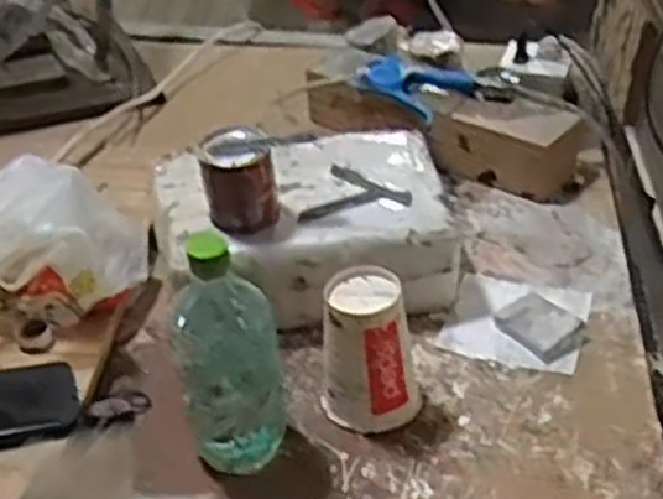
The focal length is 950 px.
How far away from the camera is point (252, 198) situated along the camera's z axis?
84.5 centimetres

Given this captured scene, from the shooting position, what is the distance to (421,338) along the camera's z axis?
2.917ft

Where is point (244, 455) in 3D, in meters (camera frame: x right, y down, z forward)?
(-0.070, 0.165, 0.750)

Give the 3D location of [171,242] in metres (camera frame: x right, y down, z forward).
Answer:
(-0.146, -0.005, 0.878)

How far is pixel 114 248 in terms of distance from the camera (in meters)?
0.93

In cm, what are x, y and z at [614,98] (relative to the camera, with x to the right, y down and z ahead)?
(72.9, -38.5, 247.2)

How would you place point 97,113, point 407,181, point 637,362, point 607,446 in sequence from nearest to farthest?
point 607,446 < point 637,362 < point 407,181 < point 97,113

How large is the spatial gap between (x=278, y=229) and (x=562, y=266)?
0.30 metres

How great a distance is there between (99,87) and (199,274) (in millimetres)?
656

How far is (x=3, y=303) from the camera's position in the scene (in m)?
0.85

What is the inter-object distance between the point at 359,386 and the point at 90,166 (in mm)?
484

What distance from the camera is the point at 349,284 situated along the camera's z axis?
76.7 centimetres

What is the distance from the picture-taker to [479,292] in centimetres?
92.8

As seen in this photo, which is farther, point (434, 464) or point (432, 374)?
point (432, 374)

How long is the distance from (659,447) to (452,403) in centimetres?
17.6

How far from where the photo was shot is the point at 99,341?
0.86 meters

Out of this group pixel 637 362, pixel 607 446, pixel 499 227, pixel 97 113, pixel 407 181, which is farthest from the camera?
pixel 97 113

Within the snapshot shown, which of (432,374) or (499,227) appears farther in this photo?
(499,227)

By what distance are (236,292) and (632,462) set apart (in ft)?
1.13

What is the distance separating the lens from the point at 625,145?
7.764 ft

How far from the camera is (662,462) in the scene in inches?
29.00

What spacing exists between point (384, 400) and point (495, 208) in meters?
0.35

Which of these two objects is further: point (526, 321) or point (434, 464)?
point (526, 321)
